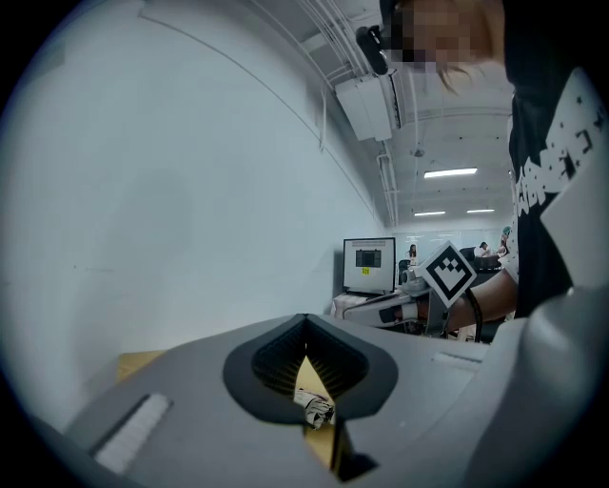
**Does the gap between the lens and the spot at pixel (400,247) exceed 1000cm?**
no

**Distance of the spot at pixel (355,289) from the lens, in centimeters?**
112.0

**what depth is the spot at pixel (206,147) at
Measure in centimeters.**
43.1

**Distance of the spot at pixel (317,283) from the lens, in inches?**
40.6

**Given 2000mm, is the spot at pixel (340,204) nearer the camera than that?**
yes

